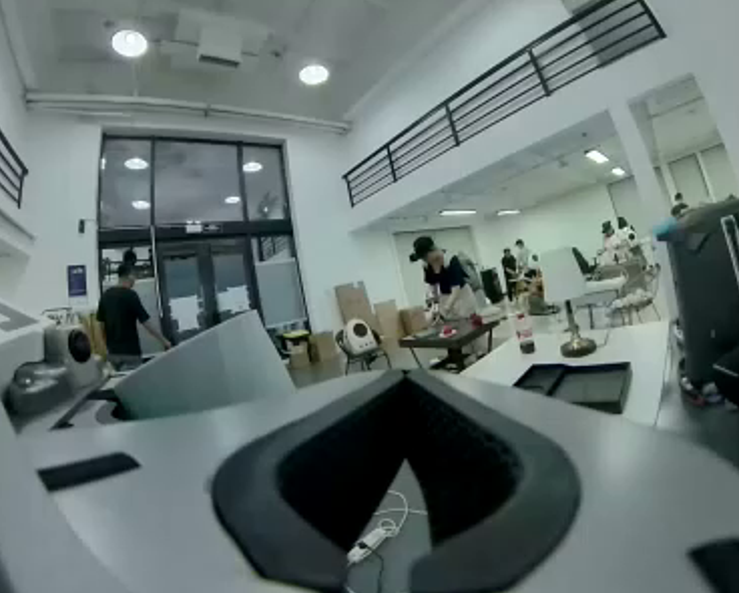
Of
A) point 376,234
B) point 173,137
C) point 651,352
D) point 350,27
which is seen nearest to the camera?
point 651,352

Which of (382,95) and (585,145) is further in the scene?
(382,95)

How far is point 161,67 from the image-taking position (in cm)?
364.9

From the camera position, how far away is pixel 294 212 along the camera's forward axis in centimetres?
566.3

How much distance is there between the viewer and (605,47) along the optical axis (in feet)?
6.436

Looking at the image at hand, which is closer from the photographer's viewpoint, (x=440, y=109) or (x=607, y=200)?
(x=440, y=109)

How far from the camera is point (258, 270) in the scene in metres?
5.564

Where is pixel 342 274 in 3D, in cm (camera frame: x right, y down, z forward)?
(-54.9, -43.4, 614.8)

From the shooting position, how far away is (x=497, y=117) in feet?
10.909

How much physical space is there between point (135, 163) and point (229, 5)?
10.326ft

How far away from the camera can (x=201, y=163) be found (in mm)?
5041

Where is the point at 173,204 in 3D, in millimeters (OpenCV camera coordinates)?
(-3511, -1488, 4797)

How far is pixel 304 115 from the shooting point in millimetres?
5486

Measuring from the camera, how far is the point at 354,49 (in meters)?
4.595

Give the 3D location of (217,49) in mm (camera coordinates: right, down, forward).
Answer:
(-2261, -3321, 3195)

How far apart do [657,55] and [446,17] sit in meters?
3.029

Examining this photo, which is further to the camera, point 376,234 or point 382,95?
point 376,234

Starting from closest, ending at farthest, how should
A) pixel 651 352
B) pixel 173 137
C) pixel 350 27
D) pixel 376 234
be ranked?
pixel 651 352 → pixel 350 27 → pixel 173 137 → pixel 376 234

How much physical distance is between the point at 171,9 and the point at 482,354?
19.447 ft

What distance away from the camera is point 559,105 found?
255.7 centimetres

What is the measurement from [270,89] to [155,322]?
4725 mm

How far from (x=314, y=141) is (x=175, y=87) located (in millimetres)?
2901

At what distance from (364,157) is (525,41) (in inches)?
144.90
